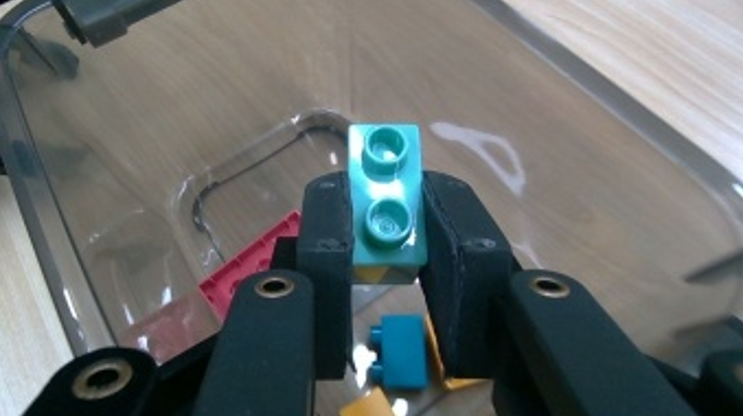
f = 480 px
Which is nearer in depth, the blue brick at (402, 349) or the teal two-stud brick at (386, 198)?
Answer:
the teal two-stud brick
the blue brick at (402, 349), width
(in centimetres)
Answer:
about 2.2 cm
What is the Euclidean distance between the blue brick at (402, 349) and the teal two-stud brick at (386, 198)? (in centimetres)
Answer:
about 13.9 cm
